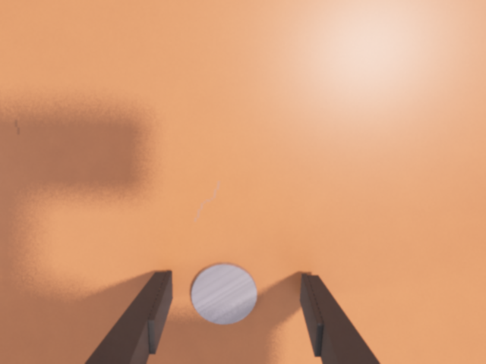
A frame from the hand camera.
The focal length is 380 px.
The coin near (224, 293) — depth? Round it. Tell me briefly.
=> Roughly 11 cm.
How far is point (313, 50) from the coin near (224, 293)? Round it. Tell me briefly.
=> Estimated: 7 cm.
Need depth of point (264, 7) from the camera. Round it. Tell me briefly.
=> 10 cm, roughly.
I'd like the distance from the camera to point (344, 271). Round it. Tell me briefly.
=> Roughly 11 cm from the viewpoint.
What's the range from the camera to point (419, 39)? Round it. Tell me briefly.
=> Estimated at 10 cm.
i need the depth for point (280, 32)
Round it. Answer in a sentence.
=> Point (280, 32) sits about 10 cm away.
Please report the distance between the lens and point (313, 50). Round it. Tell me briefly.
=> Estimated at 10 cm.
